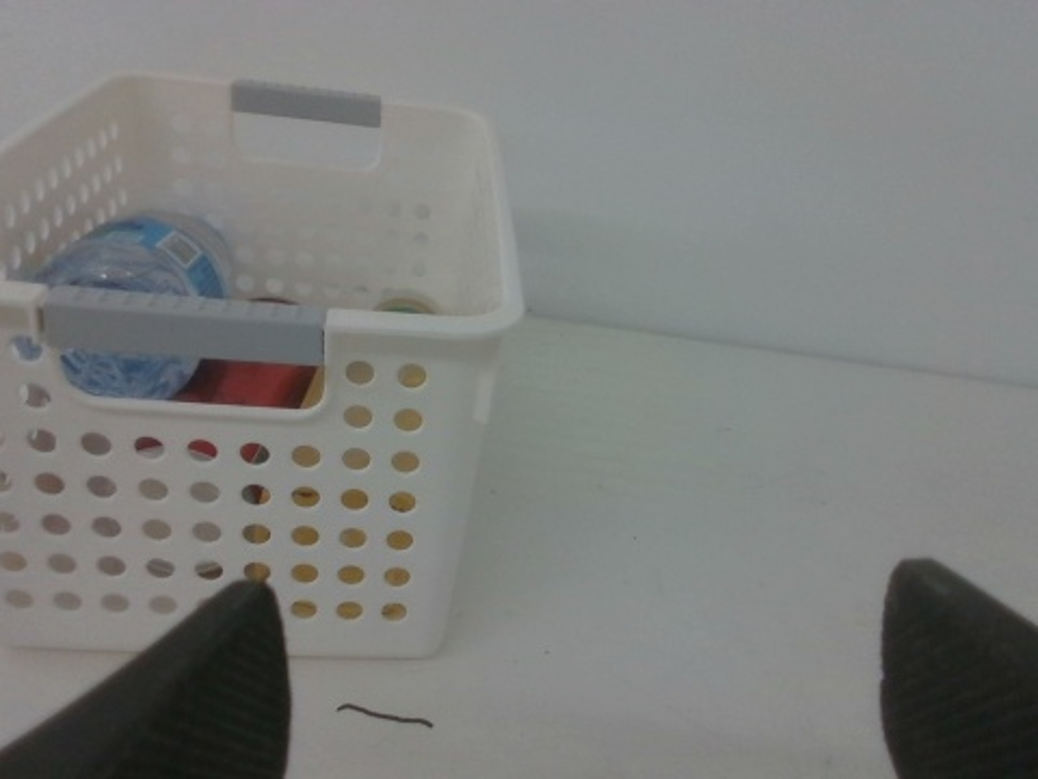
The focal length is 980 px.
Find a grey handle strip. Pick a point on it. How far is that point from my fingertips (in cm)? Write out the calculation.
Where the fingertips would meet: pixel (594, 630), depth ≈ 11.9 cm
Grey handle strip: pixel (305, 102), depth ≈ 48.9 cm
Ahead = object depth - fingertip depth = 48.9 - 11.9 = 37.0 cm
Right of the fingertips ≈ -13.2 cm
Down from the fingertips ≈ -17.4 cm
Distance = √(ahead² + right² + down²) = √(37.0² + (-13.2)² + (-17.4)²) = 43.0 cm
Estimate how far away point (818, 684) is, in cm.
37.8
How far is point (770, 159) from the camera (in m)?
0.585
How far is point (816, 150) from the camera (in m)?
0.580
